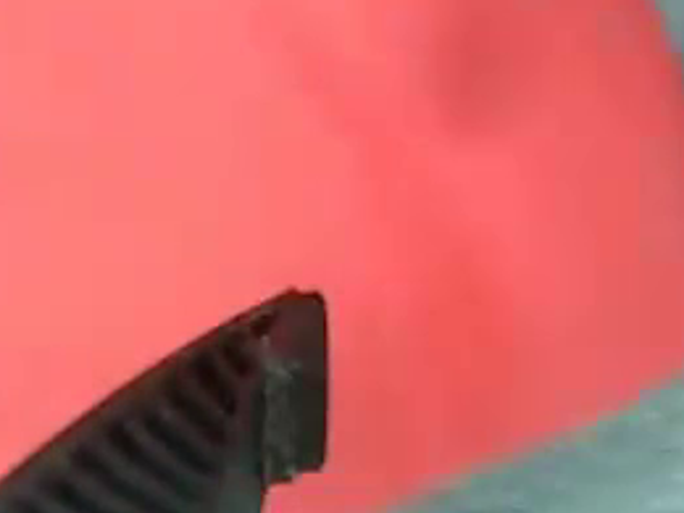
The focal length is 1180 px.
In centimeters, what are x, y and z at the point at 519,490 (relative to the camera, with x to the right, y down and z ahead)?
(3.1, 4.1, 21.3)

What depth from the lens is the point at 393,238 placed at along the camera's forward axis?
18.1 cm

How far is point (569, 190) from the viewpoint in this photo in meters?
0.168

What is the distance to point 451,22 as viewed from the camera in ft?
0.514

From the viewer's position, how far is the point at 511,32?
158mm

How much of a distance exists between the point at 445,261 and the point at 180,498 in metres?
0.085

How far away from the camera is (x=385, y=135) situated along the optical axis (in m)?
0.168

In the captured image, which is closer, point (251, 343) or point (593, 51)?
point (251, 343)

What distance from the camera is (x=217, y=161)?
0.596 feet

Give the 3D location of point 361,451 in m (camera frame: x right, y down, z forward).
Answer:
(0.004, 0.033, 0.207)

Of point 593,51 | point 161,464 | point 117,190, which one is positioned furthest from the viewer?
point 117,190

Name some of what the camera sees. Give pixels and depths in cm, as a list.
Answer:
- red shirt (69, 32): 17.4 cm

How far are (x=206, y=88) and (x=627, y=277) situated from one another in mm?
69

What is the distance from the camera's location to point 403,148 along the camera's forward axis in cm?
16.8

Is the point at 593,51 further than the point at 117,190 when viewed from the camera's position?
No

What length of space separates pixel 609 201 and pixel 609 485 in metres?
0.064

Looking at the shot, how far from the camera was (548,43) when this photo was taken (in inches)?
6.25
